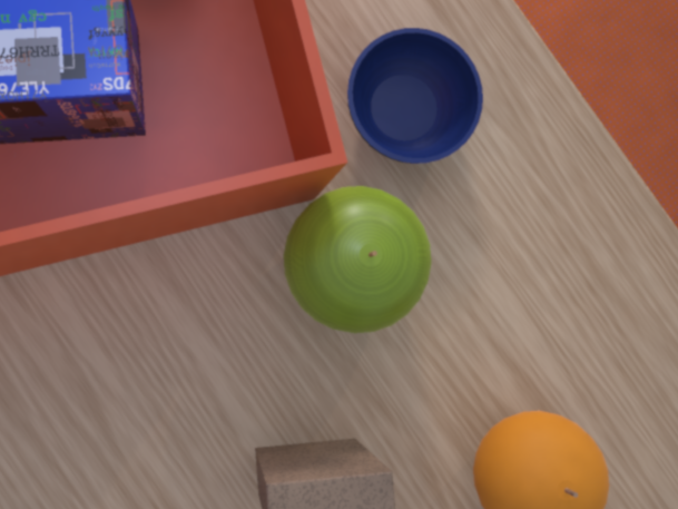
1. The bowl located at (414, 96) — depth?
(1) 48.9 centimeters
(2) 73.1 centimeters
(1) 48.9 centimeters
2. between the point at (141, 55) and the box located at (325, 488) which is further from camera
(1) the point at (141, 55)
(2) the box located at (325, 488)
(1) the point at (141, 55)
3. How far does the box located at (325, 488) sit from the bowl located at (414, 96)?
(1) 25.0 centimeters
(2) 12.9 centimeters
(1) 25.0 centimeters
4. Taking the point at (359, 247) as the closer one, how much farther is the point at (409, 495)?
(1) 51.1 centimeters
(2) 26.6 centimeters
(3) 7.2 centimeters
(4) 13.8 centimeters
(3) 7.2 centimeters
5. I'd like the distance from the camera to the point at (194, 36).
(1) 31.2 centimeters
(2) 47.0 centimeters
(2) 47.0 centimeters
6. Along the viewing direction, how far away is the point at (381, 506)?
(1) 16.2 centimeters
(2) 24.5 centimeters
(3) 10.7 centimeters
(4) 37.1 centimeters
(4) 37.1 centimeters
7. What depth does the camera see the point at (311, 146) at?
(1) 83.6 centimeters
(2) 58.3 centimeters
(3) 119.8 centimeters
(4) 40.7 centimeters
(4) 40.7 centimeters
